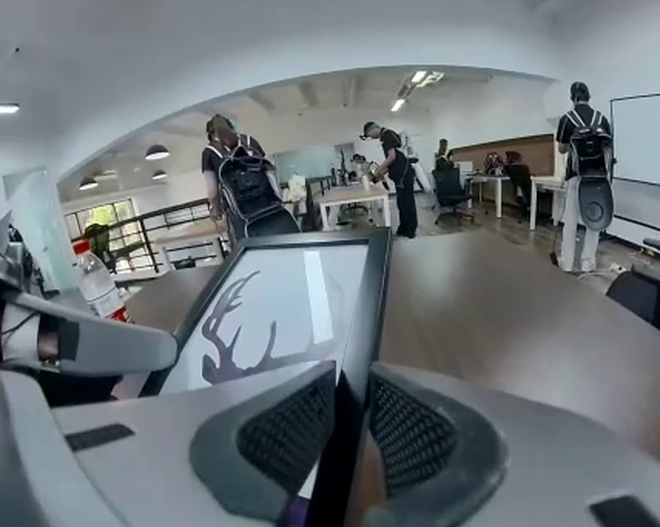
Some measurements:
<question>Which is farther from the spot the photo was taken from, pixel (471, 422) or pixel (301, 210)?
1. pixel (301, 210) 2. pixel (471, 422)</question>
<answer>1</answer>
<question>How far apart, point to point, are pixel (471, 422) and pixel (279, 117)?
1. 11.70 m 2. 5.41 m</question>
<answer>2</answer>
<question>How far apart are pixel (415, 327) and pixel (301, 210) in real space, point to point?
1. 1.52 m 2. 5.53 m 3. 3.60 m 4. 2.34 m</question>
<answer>4</answer>
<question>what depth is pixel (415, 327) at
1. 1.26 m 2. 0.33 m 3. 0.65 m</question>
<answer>2</answer>
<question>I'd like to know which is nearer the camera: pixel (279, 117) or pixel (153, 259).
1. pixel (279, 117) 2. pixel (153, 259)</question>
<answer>2</answer>
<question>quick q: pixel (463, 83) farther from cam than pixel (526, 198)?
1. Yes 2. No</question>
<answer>1</answer>
